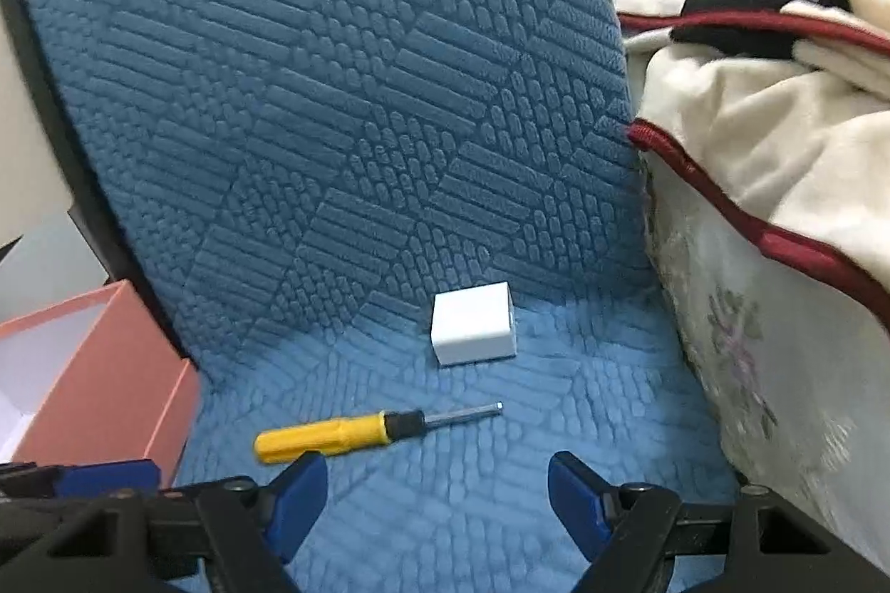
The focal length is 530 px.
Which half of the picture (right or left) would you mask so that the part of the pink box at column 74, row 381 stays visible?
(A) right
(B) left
A
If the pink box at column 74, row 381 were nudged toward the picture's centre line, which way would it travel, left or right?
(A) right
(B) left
A
